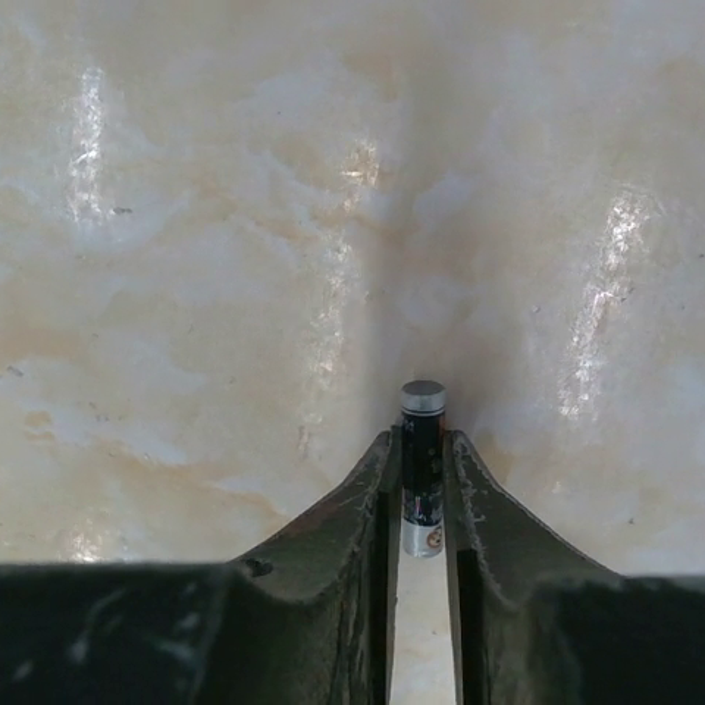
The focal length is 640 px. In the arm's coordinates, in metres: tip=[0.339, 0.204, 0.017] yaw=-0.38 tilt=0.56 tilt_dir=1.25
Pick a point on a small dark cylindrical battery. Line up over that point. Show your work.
Small dark cylindrical battery: at (423, 395)
Going straight down, the gripper lands at: (422, 444)
Offset right in the picture ≈ 0.001 m
Offset up in the picture ≈ 0.012 m
Picture right, in the arm's axes = (cos(yaw), sin(yaw)) = (cos(-0.38), sin(-0.38)) = (0.929, -0.371)
Picture up, in the arm's axes = (-sin(yaw), cos(yaw)) = (0.371, 0.929)
Move = offset right × picture right + offset up × picture up = 0.001 × (0.929, -0.371) + 0.012 × (0.371, 0.929) = (0.005, 0.011) m
New position = tip + move = (0.339, 0.204) + (0.005, 0.011) = (0.344, 0.215) m
Length of the move = √(0.005² + 0.011²) = 0.012 m
Lined up before the move (within 0.02 m)? 0.012 < 0.02, so yes
